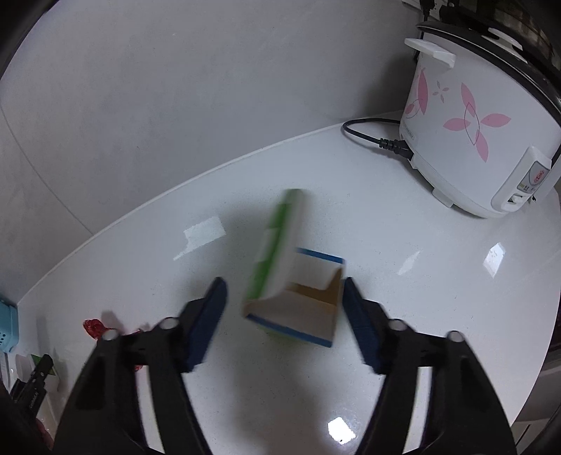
- Tell me if the surface at (258, 153) is beyond 20 in from the camera.
(a) Yes (b) No
- (b) No
- Estimate how far from the lens the surface at (304, 390) is.
(a) 3.1 in (b) 5.3 in
- (b) 5.3 in
- So how far is the surface at (227, 63) from the surface at (304, 390)?
(a) 6.2 in (b) 12.0 in (c) 23.1 in
- (b) 12.0 in
- Could you estimate how far the surface at (227, 63) is from the camera?
(a) 6.5 in (b) 4.1 in (c) 1.6 in (d) 2.6 in
- (a) 6.5 in
- Estimate the real-world distance between the surface at (237, 200) and the surface at (321, 296).
(a) 4.2 in (b) 6.6 in (c) 10.5 in (d) 16.7 in
- (b) 6.6 in
- What's the distance between the surface at (245, 357) and the surface at (288, 72)?
(a) 5.3 in (b) 11.7 in (c) 7.9 in
- (b) 11.7 in
- Given the surface at (245, 357) and the surface at (237, 200), return the one farther from the camera.
(a) the surface at (237, 200) (b) the surface at (245, 357)
- (a) the surface at (237, 200)
- Could you check if the surface at (321, 296) is closer to the camera than 7 in?
(a) No (b) Yes
- (b) Yes
